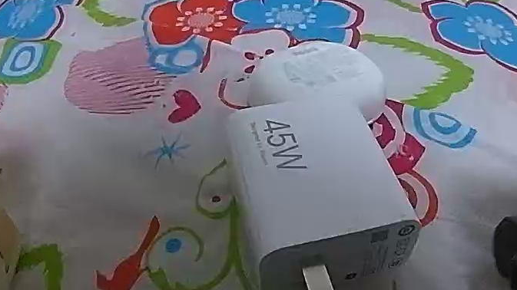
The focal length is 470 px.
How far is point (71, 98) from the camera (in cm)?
19.8
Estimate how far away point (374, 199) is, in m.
0.130
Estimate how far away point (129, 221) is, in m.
0.155
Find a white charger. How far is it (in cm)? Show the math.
Location: (321, 199)
Edge pixels: (242, 218), (397, 179)
Apparent size = sqrt((397 - 242)^2 + (218 - 179)^2) = 160 px
Actual size ≈ 4.6 cm
Depth = focal length * actual size / apparent size = 470 * 4.6 / 160 = 13.5 cm
